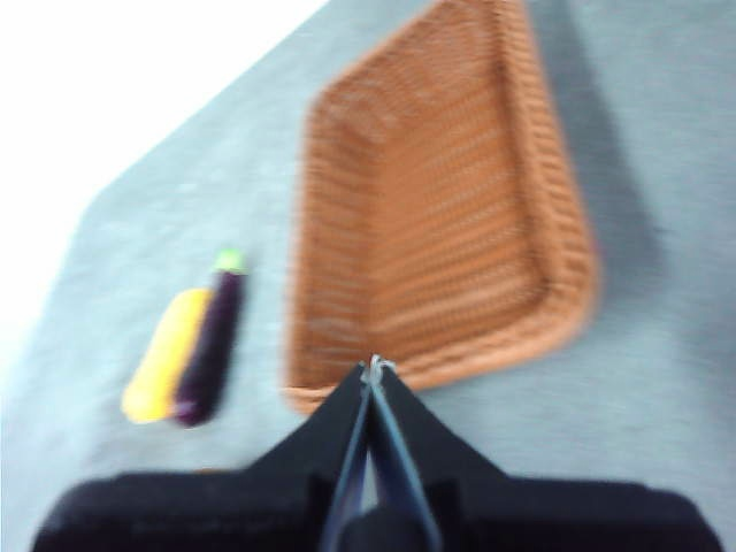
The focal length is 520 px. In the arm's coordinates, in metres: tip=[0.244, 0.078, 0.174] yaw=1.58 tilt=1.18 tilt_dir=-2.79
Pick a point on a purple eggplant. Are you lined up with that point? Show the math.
Purple eggplant: at (205, 373)
Spot straight below the gripper: (600, 515)
Gap right in the picture ≈ -0.291 m
Gap up in the picture ≈ 0.153 m
Picture right, in the arm's axes = (cos(yaw), sin(yaw)) = (cos(1.58), sin(1.58)) = (-0.009, 1.000)
Picture up, in the arm's axes = (-sin(yaw), cos(yaw)) = (-1.000, -0.009)
Move = gap right × picture right + gap up × picture up = -0.291 × (-0.009, 1.000) + 0.153 × (-1.000, -0.009) = (-0.150, -0.292) m
New position = tip + move = (0.244, 0.078) + (-0.150, -0.292) = (0.094, -0.214) m
Length of the move = √((-0.150)² + (-0.292)²) = 0.328 m
Lined up (within 0.02 m)? 0.328 ≥ 0.02, so no
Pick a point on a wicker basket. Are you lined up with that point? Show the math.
Wicker basket: at (445, 261)
Spot straight below the gripper: (600, 515)
Gap right in the picture ≈ -0.050 m
Gap up in the picture ≈ 0.157 m
Picture right, in the arm's axes = (cos(yaw), sin(yaw)) = (cos(1.58), sin(1.58)) = (-0.009, 1.000)
Picture up, in the arm's axes = (-sin(yaw), cos(yaw)) = (-1.000, -0.009)
Move = gap right × picture right + gap up × picture up = -0.050 × (-0.009, 1.000) + 0.157 × (-1.000, -0.009) = (-0.157, -0.051) m
New position = tip + move = (0.244, 0.078) + (-0.157, -0.051) = (0.087, 0.027) m
Length of the move = √((-0.157)² + (-0.051)²) = 0.165 m
Lined up (within 0.02 m)? 0.165 ≥ 0.02, so no
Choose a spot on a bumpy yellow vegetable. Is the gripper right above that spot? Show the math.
Bumpy yellow vegetable: at (150, 391)
Spot straight below the gripper: (600, 515)
Gap right in the picture ≈ -0.330 m
Gap up in the picture ≈ 0.138 m
Picture right, in the arm's axes = (cos(yaw), sin(yaw)) = (cos(1.58), sin(1.58)) = (-0.009, 1.000)
Picture up, in the arm's axes = (-sin(yaw), cos(yaw)) = (-1.000, -0.009)
Move = gap right × picture right + gap up × picture up = -0.330 × (-0.009, 1.000) + 0.138 × (-1.000, -0.009) = (-0.135, -0.331) m
New position = tip + move = (0.244, 0.078) + (-0.135, -0.331) = (0.109, -0.253) m
Length of the move = √((-0.135)² + (-0.331)²) = 0.357 m
Lined up (within 0.02 m)? 0.357 ≥ 0.02, so no
